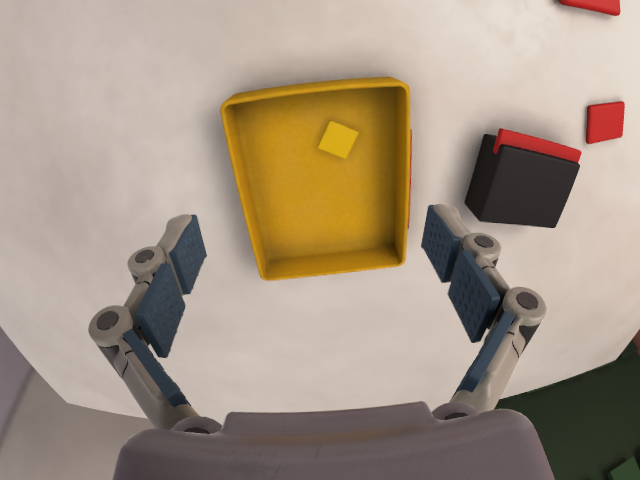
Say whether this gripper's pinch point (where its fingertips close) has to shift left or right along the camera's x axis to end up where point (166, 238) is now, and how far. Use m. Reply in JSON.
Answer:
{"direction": "left", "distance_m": 0.057}

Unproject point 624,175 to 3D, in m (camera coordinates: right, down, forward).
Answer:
(0.527, -0.112, 0.383)

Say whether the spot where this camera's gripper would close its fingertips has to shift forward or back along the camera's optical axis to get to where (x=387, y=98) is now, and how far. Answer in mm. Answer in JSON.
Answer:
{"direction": "forward", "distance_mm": 180}

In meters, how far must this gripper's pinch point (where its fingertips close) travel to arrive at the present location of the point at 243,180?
0.22

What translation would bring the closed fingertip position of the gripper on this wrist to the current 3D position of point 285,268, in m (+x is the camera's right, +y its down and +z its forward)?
(-0.041, 0.039, 0.269)

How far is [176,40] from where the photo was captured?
0.905ft

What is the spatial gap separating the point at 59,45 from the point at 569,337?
1.12 meters

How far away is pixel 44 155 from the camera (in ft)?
1.07

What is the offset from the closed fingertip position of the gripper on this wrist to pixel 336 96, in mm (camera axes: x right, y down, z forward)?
(20, -146, 177)

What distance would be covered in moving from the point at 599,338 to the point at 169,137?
3.641ft

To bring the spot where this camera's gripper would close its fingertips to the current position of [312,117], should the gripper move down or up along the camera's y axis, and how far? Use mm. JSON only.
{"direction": "up", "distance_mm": 127}

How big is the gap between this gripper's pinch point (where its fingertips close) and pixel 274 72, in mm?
243

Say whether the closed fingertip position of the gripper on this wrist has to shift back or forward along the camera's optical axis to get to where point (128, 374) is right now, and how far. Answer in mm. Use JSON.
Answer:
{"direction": "back", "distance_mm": 66}

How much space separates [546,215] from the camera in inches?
14.28

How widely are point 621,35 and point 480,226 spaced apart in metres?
0.38

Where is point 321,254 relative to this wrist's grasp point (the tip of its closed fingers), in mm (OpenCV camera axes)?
(5, 22, 285)

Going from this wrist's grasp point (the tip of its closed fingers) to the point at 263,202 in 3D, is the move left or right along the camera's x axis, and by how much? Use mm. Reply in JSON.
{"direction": "left", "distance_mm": 65}

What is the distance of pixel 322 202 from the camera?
387mm

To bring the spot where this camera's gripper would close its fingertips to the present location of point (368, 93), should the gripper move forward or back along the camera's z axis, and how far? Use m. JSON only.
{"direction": "forward", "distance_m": 0.176}

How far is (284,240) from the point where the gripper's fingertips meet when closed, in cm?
27.9
